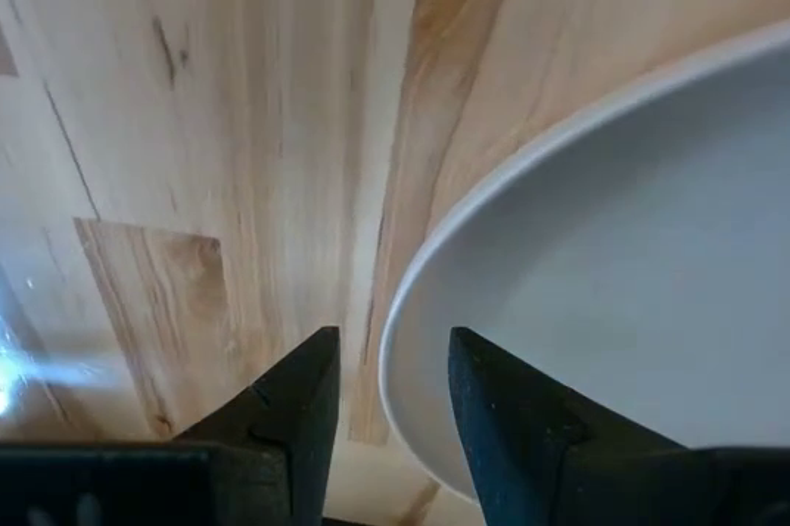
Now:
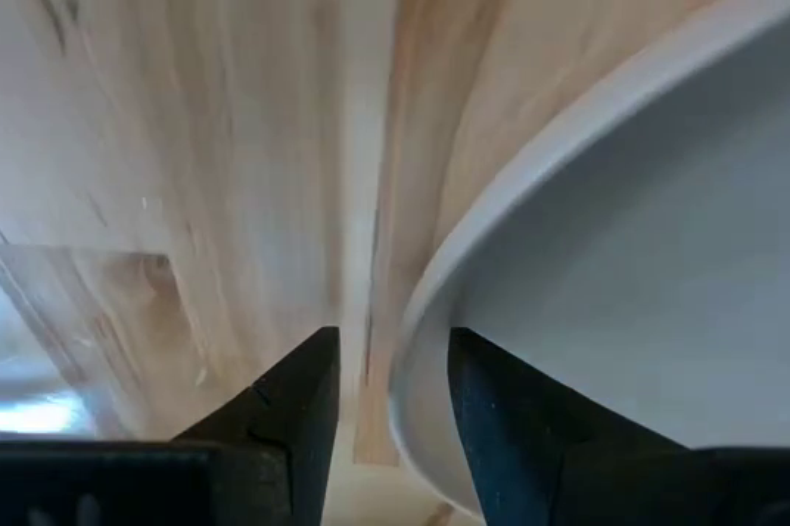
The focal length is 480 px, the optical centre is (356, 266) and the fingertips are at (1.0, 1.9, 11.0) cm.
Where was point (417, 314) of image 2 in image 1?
[407, 297]
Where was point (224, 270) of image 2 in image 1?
[261, 256]
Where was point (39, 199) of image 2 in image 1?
[131, 187]
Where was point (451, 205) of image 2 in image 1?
[436, 214]
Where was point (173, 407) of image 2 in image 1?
[201, 373]
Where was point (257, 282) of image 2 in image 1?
[285, 267]
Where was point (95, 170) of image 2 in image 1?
[177, 169]
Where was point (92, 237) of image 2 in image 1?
[164, 220]
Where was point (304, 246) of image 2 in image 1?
[325, 241]
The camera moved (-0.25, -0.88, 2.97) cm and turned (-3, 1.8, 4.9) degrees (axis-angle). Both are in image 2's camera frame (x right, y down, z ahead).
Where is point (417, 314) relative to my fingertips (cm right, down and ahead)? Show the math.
In image 1: (407, 297)
Lens distortion: small
Without the rotation = (407, 297) rotated by (3, -1.8, -4.9) degrees = (393, 268)
Disparity in y = 268 - 314 = -46 px
Pixels from centre = 268 - 266 = 2 px
Depth = (focal length * move down - pixels from centre * move ahead) / disparity = (480 * (-0.88) - 2 * 2.97) / (-46) = (-422.4 - 5.94) / (-46) = -428.34 / (-46) = 9.3 cm
Right of the camera = (x - centre x) * depth / focal length = (417 - 356) * 9.3 / 480 = 1.2 cm
Down from the camera = (y - centre y) * depth / focal length = (314 - 266) * 9.3 / 480 = 0.9 cm
From the fingertips = (right, down, depth) - fingertips = (1.2, 0.9, 9.3) - (1.0, 1.9, 11.0) = (0.2, -1.0, -1.7) cm
Between the fingers? maybe
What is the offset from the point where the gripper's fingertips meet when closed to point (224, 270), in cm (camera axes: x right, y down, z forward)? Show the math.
In image 1: (261, 256)
Lens distortion: small
Without the rotation = (261, 256) rotated by (3, -1.8, -4.9) degrees = (243, 240)
Disparity in y = 240 - 270 = -30 px
Pixels from centre = 240 - 266 = -26 px
Depth = (focal length * move down - pixels from centre * move ahead) / disparity = (480 * (-0.88) - (-26) * 2.97) / (-30) = (-422.4 - (-77.22)) / (-30) = -345.18 / (-30) = 11.5 cm
Right of the camera = (x - centre x) * depth / focal length = (224 - 356) * 11.5 / 480 = -3.2 cm
Down from the camera = (y - centre y) * depth / focal length = (270 - 266) * 11.5 / 480 = 0.1 cm
From the fingertips = (right, down, depth) - fingertips = (-3.2, 0.1, 11.5) - (1.0, 1.9, 11.0) = (-4.2, -1.8, 0.5) cm
Between the fingers? maybe
